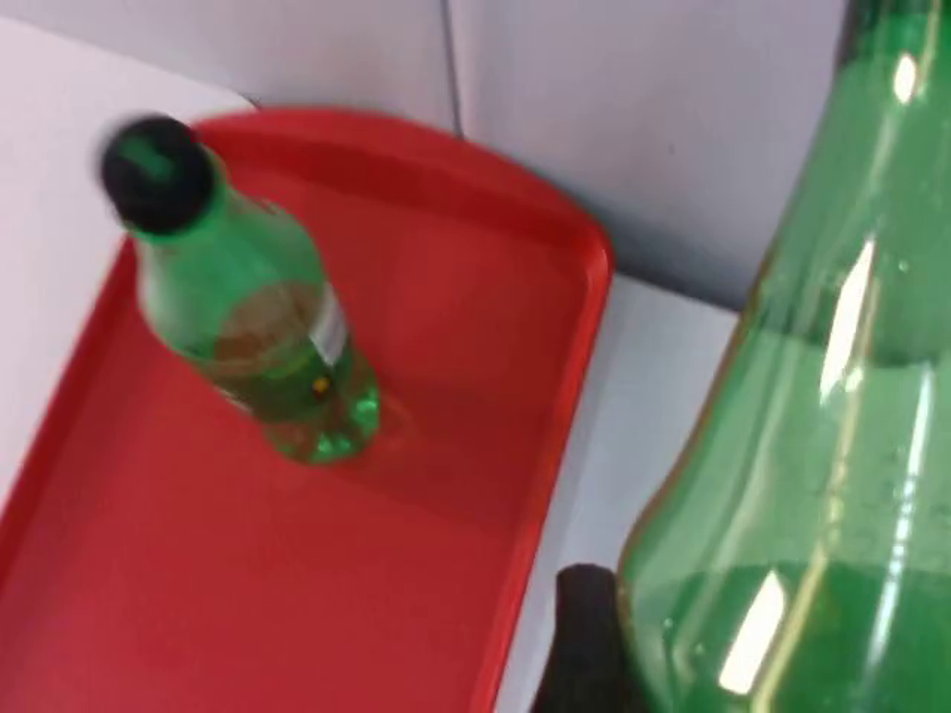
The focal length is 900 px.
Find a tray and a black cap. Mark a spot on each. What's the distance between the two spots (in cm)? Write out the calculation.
Tray: pixel (186, 571), depth ≈ 45.6 cm
Black cap: pixel (156, 171), depth ≈ 25.8 cm
Gap in the image plane ≈ 16.4 cm
Depth gap = 45.6 - 25.8 = 19.8 cm
Distance = sqrt(gap in the image plane^2 + depth gap^2) = sqrt(16.4^2 + 19.8^2) = 25.7 cm
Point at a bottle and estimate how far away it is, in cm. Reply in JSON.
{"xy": [235, 293], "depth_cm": 30.0}
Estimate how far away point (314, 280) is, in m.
0.33
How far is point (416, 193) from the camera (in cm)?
49.9
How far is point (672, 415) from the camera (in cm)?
47.6
